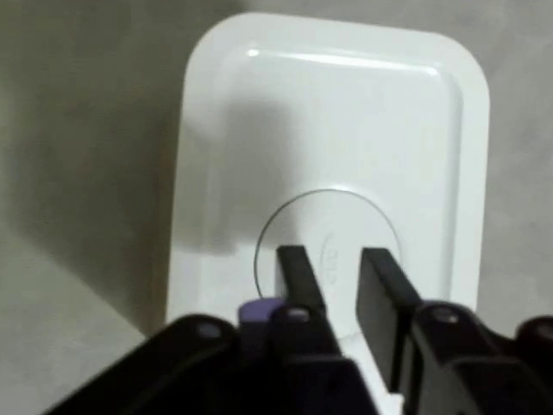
Prompt: Is the spot at pixel <523, 57> nearer than 0.3 m to the camera or not? Return a boolean.
Response: False

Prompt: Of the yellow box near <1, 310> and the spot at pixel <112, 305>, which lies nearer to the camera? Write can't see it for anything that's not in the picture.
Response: can't see it

